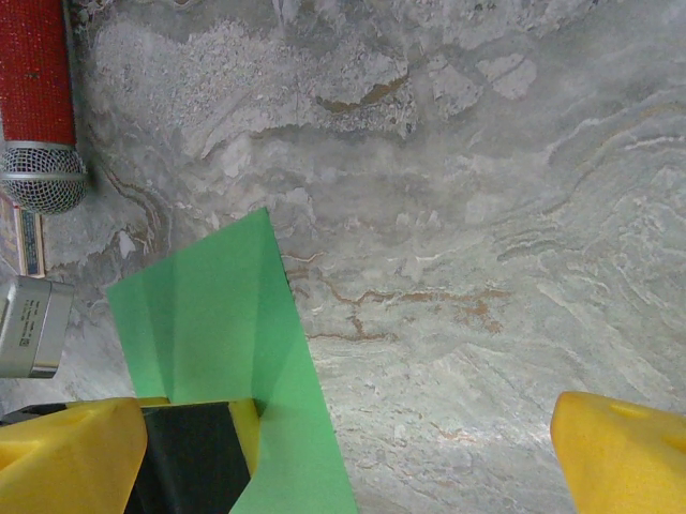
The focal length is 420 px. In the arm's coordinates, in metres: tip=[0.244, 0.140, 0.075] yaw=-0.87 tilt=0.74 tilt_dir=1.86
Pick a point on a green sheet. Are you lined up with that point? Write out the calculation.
Green sheet: at (208, 321)
Going straight down, the gripper lands at: (465, 338)
Error right in the image ≈ -0.149 m
Error up in the image ≈ -0.023 m (as if seen from straight overhead; perspective puts the point's pixel above the landing spot)
Image right, in the arm's axes = (cos(yaw), sin(yaw)) = (cos(-0.87), sin(-0.87)) = (0.645, -0.764)
Image up, in the arm's axes = (-sin(yaw), cos(yaw)) = (0.764, 0.645)
Move = error right × image right + error up × image up = -0.149 × (0.645, -0.764) + (-0.023) × (0.764, 0.645) = (-0.114, 0.099) m
Goal = tip + move = (0.244, 0.140) + (-0.114, 0.099) = (0.130, 0.239) m
Distance to move = √((-0.114)² + 0.099²) = 0.151 m
Lined up (within 0.02 m)? 0.151 ≥ 0.02, so no
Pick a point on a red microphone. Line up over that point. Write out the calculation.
Red microphone: at (41, 165)
Going straight down, the gripper lands at: (465, 338)
Error right in the image ≈ -0.258 m
Error up in the image ≈ 0.068 m
Image right, in the arm's axes = (cos(yaw), sin(yaw)) = (cos(-0.87), sin(-0.87)) = (0.645, -0.764)
Image up, in the arm's axes = (-sin(yaw), cos(yaw)) = (0.764, 0.645)
Move = error right × image right + error up × image up = -0.258 × (0.645, -0.764) + 0.068 × (0.764, 0.645) = (-0.114, 0.241) m
Goal = tip + move = (0.244, 0.140) + (-0.114, 0.241) = (0.130, 0.381) m
Distance to move = √((-0.114)² + 0.241²) = 0.267 m
Already lined up (within 0.02 m)? 0.267 ≥ 0.02, so no
